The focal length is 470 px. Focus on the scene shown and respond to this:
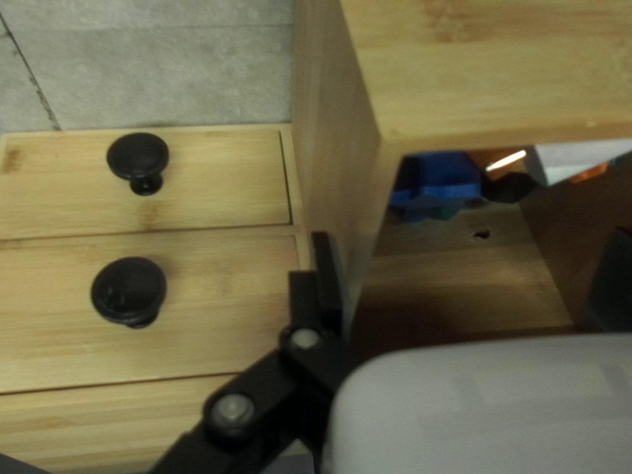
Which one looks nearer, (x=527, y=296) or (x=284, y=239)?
(x=284, y=239)

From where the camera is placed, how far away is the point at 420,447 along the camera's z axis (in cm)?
6.9

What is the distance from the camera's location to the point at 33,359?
19.8cm

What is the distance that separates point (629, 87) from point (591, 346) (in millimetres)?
65

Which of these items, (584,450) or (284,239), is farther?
(284,239)

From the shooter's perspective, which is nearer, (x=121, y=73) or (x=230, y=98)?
(x=121, y=73)

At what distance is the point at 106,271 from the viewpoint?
0.200 meters

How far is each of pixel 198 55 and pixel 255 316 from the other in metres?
0.137

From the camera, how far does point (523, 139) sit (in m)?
0.106

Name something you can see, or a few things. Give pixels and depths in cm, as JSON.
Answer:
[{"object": "pulled-out drawer", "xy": [482, 70], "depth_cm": 11.2}]

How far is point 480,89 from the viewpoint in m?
0.109

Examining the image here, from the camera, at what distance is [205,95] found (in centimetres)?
26.7

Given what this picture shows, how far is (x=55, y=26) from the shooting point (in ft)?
0.711

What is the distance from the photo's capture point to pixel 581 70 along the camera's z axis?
114mm

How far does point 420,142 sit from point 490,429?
0.058 meters

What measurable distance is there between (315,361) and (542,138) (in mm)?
70

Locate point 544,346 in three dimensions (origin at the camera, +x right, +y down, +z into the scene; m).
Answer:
(0.040, 0.019, 0.084)

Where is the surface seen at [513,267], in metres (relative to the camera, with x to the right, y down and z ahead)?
(0.121, 0.019, 0.297)
